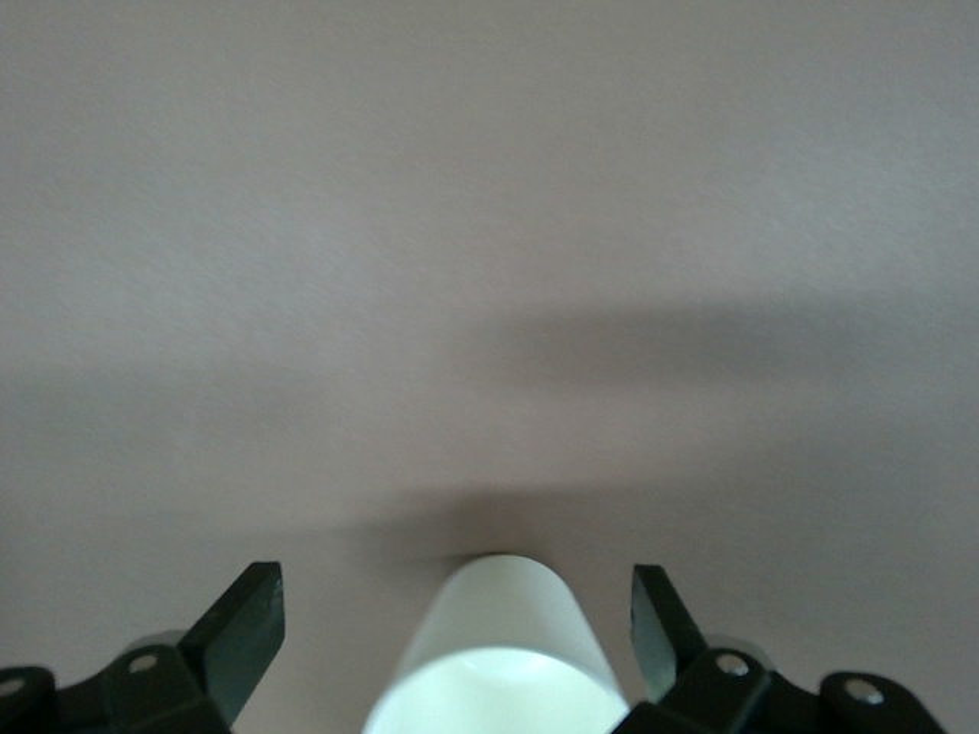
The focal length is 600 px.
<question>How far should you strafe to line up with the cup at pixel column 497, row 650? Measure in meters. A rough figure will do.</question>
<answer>Right: 0.01 m</answer>
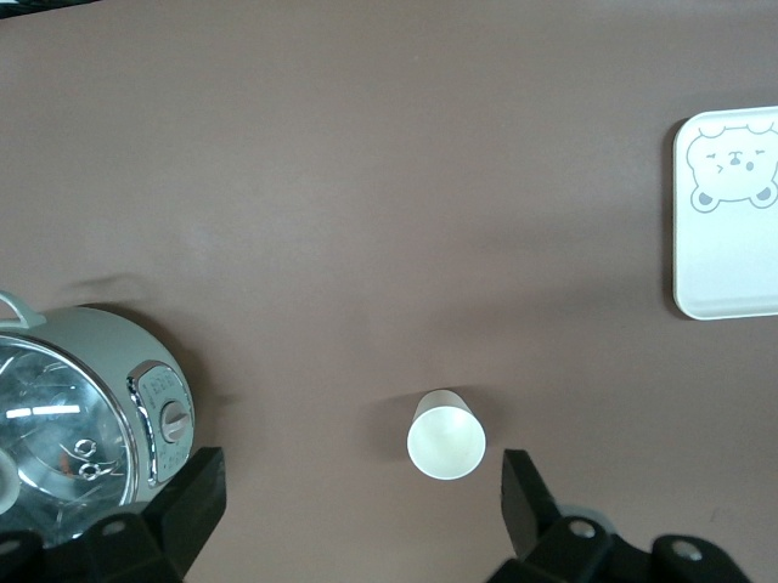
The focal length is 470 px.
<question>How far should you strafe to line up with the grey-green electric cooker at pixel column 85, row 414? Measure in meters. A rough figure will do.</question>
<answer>Left: 0.31 m</answer>
